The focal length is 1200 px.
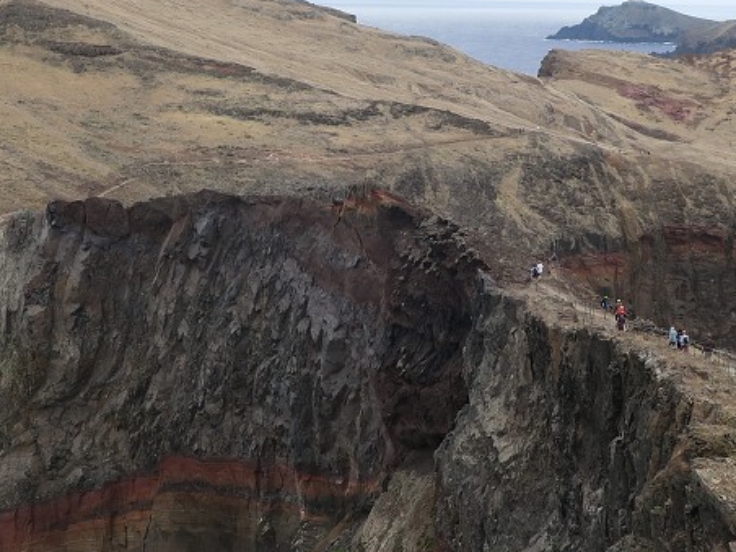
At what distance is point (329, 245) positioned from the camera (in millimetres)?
58024

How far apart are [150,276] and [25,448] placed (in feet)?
33.6

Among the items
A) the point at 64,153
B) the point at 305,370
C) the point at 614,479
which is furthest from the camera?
the point at 64,153

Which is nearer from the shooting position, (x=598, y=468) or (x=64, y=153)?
(x=598, y=468)

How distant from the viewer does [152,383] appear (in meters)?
59.2

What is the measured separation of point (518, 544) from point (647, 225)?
41.9 m

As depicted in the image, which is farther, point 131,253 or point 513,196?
point 513,196

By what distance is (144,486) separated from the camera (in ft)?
191

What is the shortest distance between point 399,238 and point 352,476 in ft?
36.8

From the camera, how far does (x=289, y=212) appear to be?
197ft

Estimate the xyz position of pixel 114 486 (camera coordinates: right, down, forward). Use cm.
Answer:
(-1208, 1006, 5760)

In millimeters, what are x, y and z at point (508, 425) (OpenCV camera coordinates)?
(5211, 5539, 44052)

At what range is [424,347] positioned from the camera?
53586 mm

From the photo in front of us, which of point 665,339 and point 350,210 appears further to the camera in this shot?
point 350,210

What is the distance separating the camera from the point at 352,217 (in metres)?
57.5

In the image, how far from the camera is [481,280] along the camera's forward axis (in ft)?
170

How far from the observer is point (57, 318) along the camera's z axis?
5889 centimetres

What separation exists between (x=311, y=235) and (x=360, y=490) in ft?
41.9

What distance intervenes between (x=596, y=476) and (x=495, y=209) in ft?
123

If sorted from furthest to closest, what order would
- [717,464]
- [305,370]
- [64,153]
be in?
[64,153] → [305,370] → [717,464]

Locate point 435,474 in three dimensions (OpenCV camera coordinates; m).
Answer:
(2.80, 8.21, 49.33)

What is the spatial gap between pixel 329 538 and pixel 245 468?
5976 mm

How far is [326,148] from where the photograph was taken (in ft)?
248
